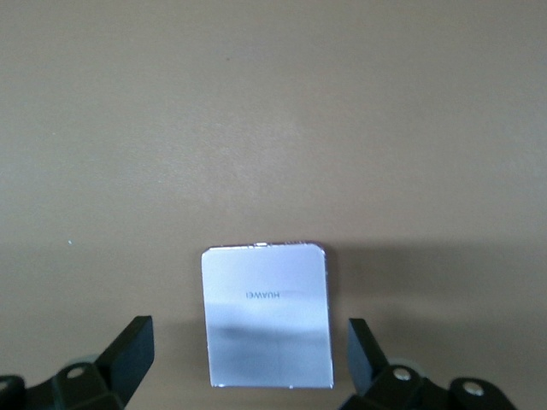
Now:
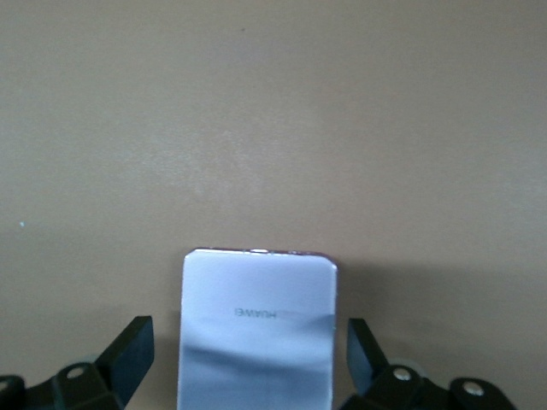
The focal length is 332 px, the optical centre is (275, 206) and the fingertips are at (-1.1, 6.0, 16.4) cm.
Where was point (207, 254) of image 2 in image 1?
[219, 251]
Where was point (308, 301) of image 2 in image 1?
[304, 281]
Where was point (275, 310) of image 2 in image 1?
[278, 291]
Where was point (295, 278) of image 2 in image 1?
[291, 263]
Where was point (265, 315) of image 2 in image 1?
[270, 295]
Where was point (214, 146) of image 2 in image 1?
[215, 161]
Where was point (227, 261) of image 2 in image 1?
[236, 255]
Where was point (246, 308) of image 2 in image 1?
[255, 292]
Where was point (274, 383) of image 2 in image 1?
[284, 350]
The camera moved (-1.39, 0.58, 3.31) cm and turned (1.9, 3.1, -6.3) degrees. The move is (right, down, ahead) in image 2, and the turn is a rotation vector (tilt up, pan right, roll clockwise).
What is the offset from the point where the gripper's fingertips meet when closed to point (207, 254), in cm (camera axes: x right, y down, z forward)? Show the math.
In image 1: (219, 251)
Lens distortion: small
With the camera's turn undone = (219, 251) rotated by (-1.9, -3.1, 6.3) degrees = (195, 255)
Parallax in x = 195 - 207 = -12 px
Pixels from centre = 195 - 275 = -80 px
Depth = (focal length × move right - pixels from centre × move ahead) / parallax = (332 × (-1.39) - (-80) × 3.31) / (-12) = (-461.48 - (-264.8)) / (-12) = -196.68 / (-12) = 16.4 cm
Right of the camera = (x - centre x) × depth / focal length = (207 - 275) × 16.4 / 332 = -3.4 cm
Down from the camera = (y - centre y) × depth / focal length = (254 - 206) × 16.4 / 332 = 2.4 cm
From the fingertips = (right, down, depth) - fingertips = (-3.4, 2.4, 16.4) - (-1.1, 6.0, 16.4) = (-2.3, -3.6, 0.0) cm
Is that point where the fingertips would close? no
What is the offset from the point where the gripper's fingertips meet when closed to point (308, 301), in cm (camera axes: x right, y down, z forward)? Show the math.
In image 1: (304, 281)
Lens distortion: small
With the camera's turn undone = (304, 281) rotated by (-1.9, -3.1, 6.3) degrees = (277, 294)
Parallax in x = 277 - 308 = -31 px
Pixels from centre = 277 - 275 = 2 px
Depth = (focal length × move right - pixels from centre × move ahead) / parallax = (332 × (-1.39) - 2 × 3.31) / (-31) = (-461.48 - 6.62) / (-31) = -468.1 / (-31) = 15.1 cm
Right of the camera = (x - centre x) × depth / focal length = (308 - 275) × 15.1 / 332 = 1.5 cm
Down from the camera = (y - centre y) × depth / focal length = (301 - 206) × 15.1 / 332 = 4.3 cm
From the fingertips = (right, down, depth) - fingertips = (1.5, 4.3, 15.1) - (-1.1, 6.0, 16.4) = (2.6, -1.7, -1.3) cm
Is that point where the fingertips would close? maybe
